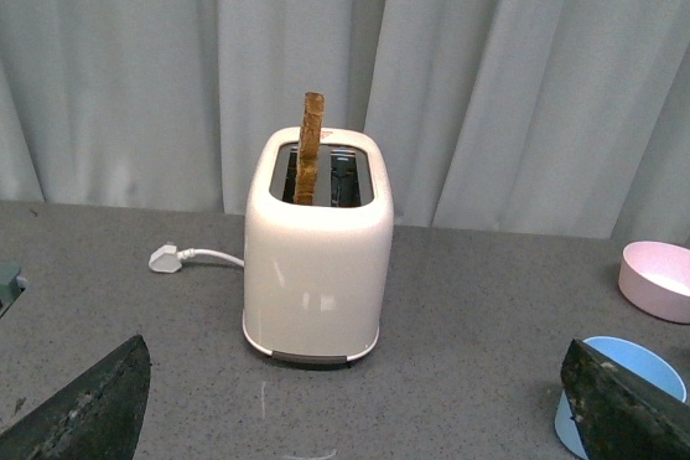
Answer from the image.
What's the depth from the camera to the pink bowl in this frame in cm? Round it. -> 55 cm
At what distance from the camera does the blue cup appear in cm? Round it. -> 40 cm
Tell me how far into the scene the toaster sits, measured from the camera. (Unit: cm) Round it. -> 41 cm
